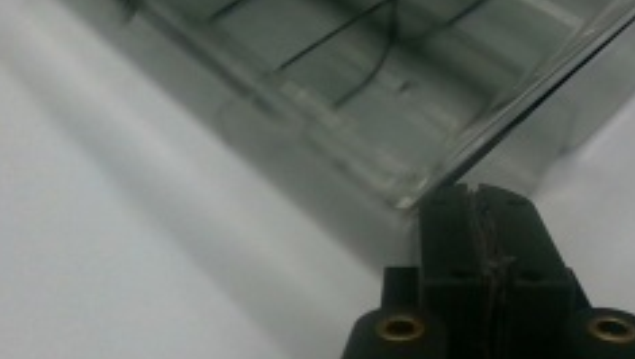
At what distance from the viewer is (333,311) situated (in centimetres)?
13.9

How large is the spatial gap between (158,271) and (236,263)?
0.019 m

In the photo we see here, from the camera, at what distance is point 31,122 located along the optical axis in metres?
0.187

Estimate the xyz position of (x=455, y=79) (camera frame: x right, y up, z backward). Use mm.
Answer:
(40, 29, -169)

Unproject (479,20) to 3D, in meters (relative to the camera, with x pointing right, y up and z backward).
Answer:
(0.055, 0.054, -0.194)

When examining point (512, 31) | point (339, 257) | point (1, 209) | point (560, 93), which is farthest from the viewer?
point (512, 31)

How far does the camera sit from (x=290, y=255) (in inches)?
5.92

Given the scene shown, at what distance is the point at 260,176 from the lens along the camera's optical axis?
0.541 ft

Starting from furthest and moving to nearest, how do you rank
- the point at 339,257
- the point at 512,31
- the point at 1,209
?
the point at 512,31 → the point at 1,209 → the point at 339,257

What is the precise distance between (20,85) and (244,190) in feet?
0.277

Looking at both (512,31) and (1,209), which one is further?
(512,31)

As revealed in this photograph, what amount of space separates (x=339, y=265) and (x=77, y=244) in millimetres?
67

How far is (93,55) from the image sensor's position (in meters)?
0.203

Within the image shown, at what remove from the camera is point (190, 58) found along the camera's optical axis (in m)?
0.134

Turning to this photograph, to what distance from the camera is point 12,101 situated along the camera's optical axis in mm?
194

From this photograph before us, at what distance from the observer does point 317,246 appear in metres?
0.151

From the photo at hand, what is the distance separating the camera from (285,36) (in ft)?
0.649

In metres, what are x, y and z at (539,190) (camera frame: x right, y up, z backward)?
(0.061, -0.003, -0.154)

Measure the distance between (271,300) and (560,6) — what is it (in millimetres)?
137

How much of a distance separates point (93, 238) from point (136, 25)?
0.180 feet

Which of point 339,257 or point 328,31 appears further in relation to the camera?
point 328,31

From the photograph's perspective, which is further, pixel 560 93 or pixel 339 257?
pixel 339 257

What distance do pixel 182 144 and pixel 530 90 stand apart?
102 millimetres
